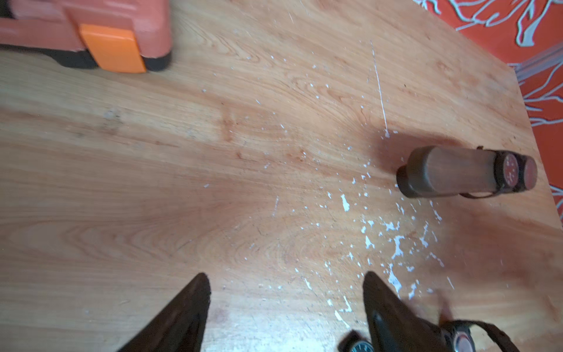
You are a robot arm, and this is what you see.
The arm's lateral step to align the jaws with the orange tool case at column 91, row 31 is thirteen centimetres left.
The tool-frame vertical offset from the gripper line to the orange tool case at column 91, row 31 comes out to eleven centimetres up.
In the gripper's forward direction, the gap from the tips to the orange tool case at column 91, row 31 measures ten centimetres.
